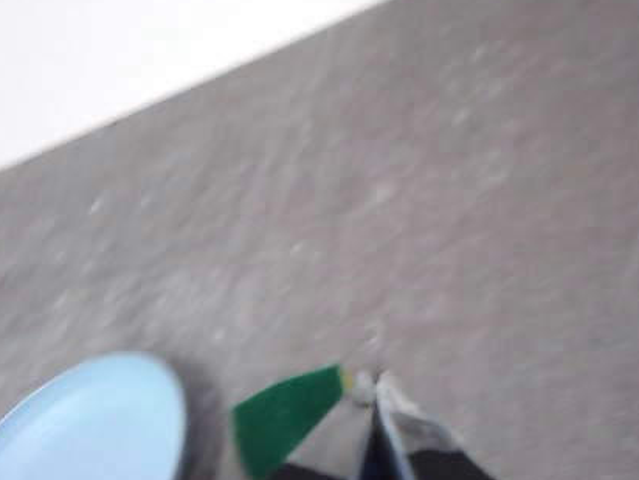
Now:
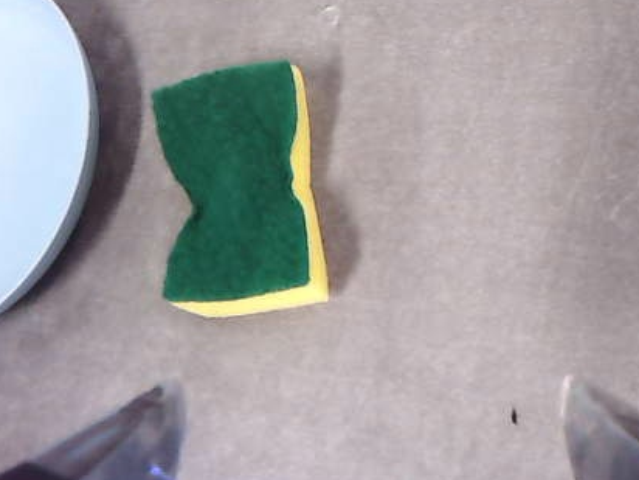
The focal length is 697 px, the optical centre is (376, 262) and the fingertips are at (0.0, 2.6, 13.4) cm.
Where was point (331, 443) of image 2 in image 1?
out of view
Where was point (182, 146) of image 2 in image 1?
[253, 441]
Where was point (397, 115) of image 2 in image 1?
[430, 401]
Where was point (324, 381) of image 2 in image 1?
out of view
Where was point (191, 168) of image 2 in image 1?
[260, 455]
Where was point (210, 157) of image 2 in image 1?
[275, 443]
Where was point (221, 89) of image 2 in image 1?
[284, 393]
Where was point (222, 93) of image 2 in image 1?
[285, 396]
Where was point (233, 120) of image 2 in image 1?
[293, 414]
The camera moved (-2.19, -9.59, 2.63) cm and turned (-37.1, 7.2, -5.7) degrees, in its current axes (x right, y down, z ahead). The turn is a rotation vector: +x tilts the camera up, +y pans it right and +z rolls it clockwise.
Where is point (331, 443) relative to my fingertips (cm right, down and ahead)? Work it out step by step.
Same point in image 1: out of view, so can't triangulate
Depth by eye: about 29.4 cm
Right of the camera = (x - centre x) * depth / focal length = (331 - 376) * 29.4 / 697 = -1.9 cm
Down from the camera = (y - centre y) * depth / focal length = (443 - 262) * 29.4 / 697 = 7.6 cm
From the fingertips = (right, down, depth) - fingertips = (-1.9, 7.6, 29.4) - (0.0, 2.6, 13.4) = (-1.9, 5.0, 16.0) cm
Would the fingertips close on that exact spot? no
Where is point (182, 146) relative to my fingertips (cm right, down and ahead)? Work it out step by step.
Same point in image 1: (253, 441)
Lens distortion: small
With the camera's turn undone = (253, 441) rotated by (37.1, -7.2, 5.7) degrees = (153, -51)
Disparity in y = -51 - 146 = -197 px
Pixels from centre = -51 - 262 = -313 px
Depth = (focal length * move down - pixels from centre * move ahead) / disparity = (697 * (-9.59) - (-313) * 2.63) / (-197) = (-6684.23 - (-823.19)) / (-197) = -5861.04 / (-197) = 29.8 cm
Right of the camera = (x - centre x) * depth / focal length = (182 - 376) * 29.8 / 697 = -8.3 cm
Down from the camera = (y - centre y) * depth / focal length = (146 - 262) * 29.8 / 697 = -5.0 cm
From the fingertips = (right, down, depth) - fingertips = (-8.3, -5.0, 29.8) - (0.0, 2.6, 13.4) = (-8.3, -7.6, 16.4) cm
Would the fingertips close on that exact spot? no
